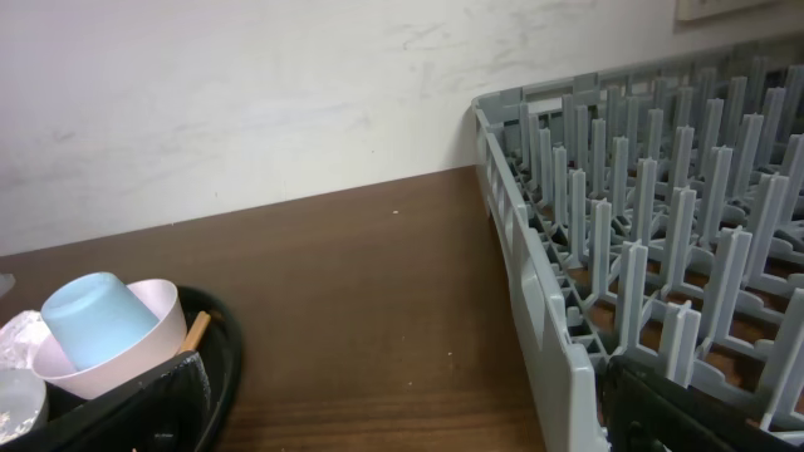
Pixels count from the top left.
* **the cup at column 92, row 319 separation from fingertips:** 33.7 cm.
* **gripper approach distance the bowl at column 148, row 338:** 19.2 cm.
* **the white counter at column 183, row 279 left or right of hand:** Not in view.
